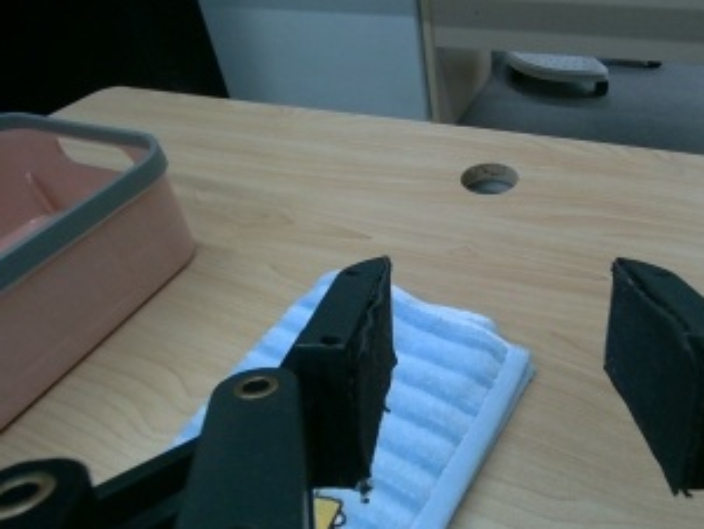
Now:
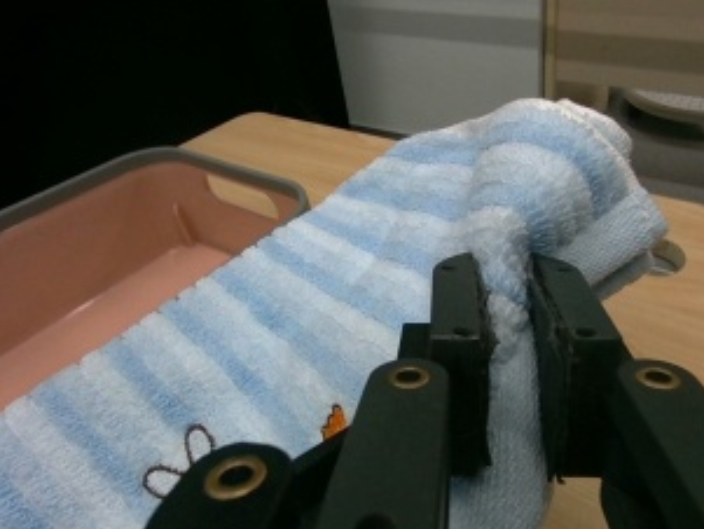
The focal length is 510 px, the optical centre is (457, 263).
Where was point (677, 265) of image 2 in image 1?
[512, 184]
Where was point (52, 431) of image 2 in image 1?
out of view
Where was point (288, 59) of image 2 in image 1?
[155, 38]
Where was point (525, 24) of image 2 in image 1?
out of view
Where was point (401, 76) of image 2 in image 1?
[281, 51]
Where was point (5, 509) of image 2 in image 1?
out of view
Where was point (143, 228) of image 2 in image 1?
out of view
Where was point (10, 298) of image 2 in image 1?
out of view
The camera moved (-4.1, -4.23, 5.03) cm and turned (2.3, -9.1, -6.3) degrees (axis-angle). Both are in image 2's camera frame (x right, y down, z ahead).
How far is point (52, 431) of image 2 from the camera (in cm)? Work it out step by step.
In image 1: out of view, so can't triangulate
Depth ~ 11.0 cm
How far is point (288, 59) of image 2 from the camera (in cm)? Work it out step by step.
In image 1: (155, 38)
Lens distortion: small
With the camera's turn undone = (155, 38) rotated by (-2.3, 9.1, 6.3) degrees = (282, 52)
Parallax in y = 52 - 59 = -7 px, too small to triangulate
Depth ~ 138.0 cm
